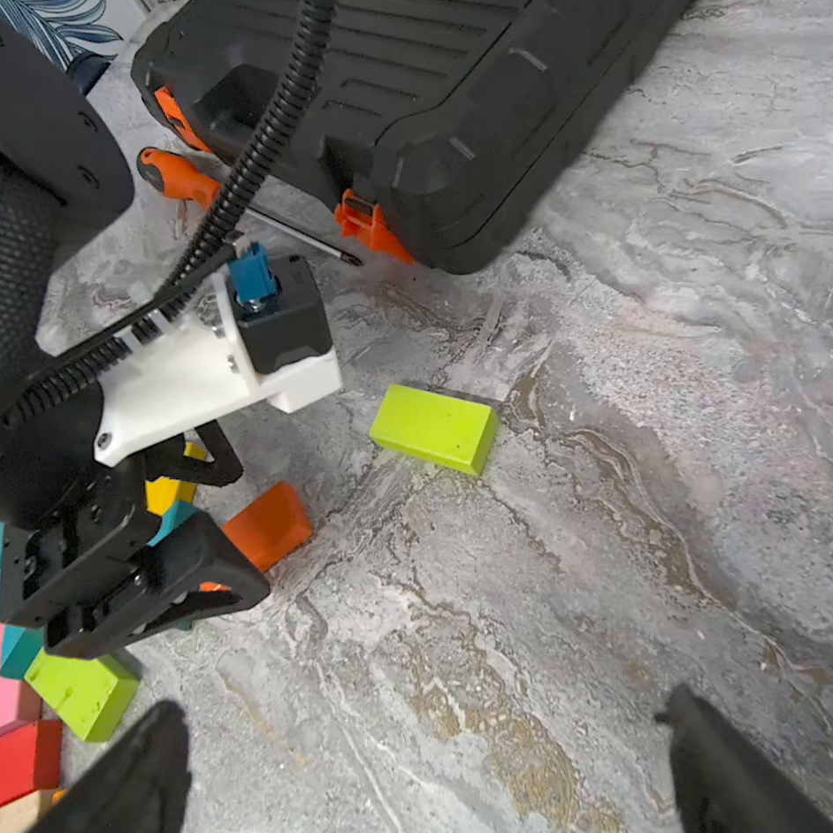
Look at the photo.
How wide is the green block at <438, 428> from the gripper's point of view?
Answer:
1.2 in.
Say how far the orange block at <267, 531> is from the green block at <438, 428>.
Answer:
3.9 in.
